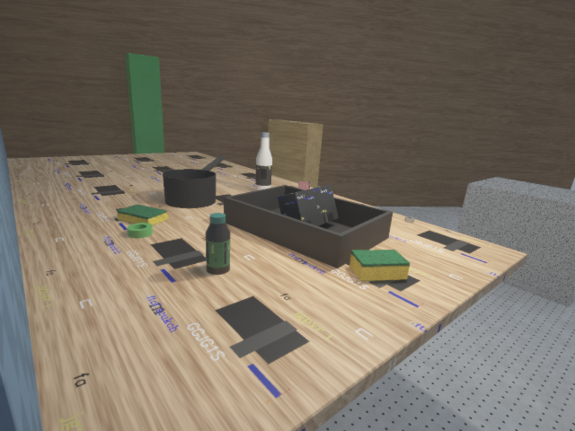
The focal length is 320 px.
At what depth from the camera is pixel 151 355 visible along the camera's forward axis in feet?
1.40

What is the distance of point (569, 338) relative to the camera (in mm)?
1801

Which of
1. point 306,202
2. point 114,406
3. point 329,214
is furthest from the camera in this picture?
point 329,214

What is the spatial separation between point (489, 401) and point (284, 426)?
4.712 feet

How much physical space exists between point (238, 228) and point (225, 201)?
0.274ft

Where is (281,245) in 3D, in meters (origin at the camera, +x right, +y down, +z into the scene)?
(-0.014, 0.073, 0.791)

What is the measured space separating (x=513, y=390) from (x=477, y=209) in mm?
1367

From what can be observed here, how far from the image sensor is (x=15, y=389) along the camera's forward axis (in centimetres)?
18.6

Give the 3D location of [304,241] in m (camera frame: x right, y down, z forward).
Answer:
(0.038, 0.060, 0.741)

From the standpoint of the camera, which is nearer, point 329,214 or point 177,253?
point 177,253

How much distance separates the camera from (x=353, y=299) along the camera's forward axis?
0.58 meters

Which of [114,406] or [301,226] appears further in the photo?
[301,226]

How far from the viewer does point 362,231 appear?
74.4cm

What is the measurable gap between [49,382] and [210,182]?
28.86 inches

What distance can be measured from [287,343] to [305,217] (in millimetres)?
407

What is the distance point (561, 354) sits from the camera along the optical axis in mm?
1670

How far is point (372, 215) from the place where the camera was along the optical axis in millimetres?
891

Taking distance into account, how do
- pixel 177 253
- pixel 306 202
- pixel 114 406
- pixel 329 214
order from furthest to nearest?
pixel 329 214, pixel 306 202, pixel 177 253, pixel 114 406

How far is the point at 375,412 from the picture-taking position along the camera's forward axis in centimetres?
127.8

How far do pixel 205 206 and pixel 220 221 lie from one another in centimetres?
46.0

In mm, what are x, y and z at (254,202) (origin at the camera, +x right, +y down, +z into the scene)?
(-99, -39, 984)

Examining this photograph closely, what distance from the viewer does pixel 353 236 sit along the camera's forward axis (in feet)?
2.35
